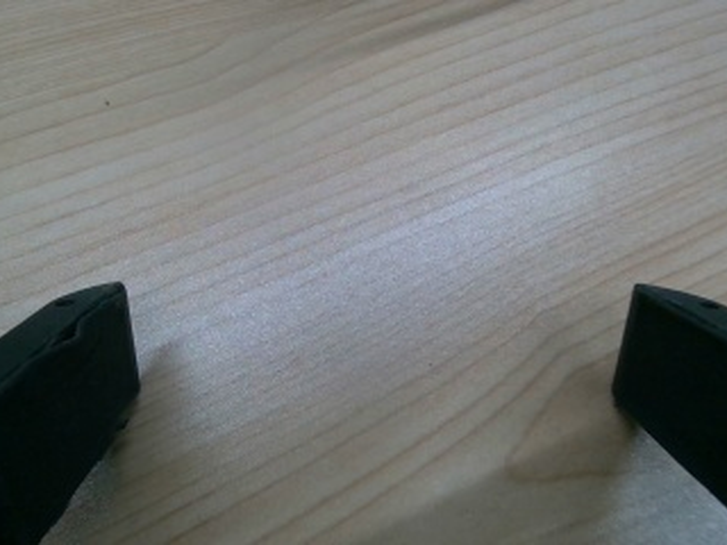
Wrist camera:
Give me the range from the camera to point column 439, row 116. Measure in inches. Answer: Approx. 5.2 in.
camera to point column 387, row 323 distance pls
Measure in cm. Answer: Approx. 10.5 cm.
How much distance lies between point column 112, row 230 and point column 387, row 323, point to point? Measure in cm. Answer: Approx. 6.6 cm.
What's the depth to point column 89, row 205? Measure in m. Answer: Approx. 0.111 m.
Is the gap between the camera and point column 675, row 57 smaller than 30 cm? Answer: Yes.
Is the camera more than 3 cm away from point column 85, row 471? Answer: Yes.
